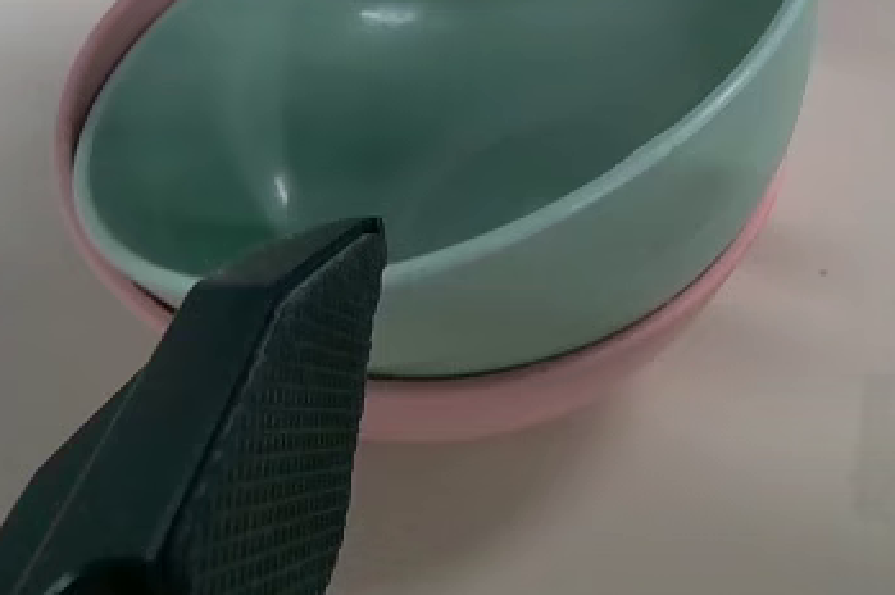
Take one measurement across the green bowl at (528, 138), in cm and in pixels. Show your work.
Physical size ≈ 12.0 cm
Endpoints: (75, 176), (795, 116)
Size in pixels = sqrt((795 - 75)^2 + (176 - 116)^2) = 722 px
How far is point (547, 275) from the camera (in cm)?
13.1
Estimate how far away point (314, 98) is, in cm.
22.6
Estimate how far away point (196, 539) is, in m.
0.059
